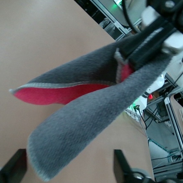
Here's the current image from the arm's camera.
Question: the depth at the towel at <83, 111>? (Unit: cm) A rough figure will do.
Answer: 14 cm

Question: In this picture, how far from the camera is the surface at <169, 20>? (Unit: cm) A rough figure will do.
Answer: 16 cm

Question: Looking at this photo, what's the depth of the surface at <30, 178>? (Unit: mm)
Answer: 414 mm

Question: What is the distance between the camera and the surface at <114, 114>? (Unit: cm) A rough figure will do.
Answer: 14 cm

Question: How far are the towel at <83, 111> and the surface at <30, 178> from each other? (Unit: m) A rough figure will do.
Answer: 0.38 m

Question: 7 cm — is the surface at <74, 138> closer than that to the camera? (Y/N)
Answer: N

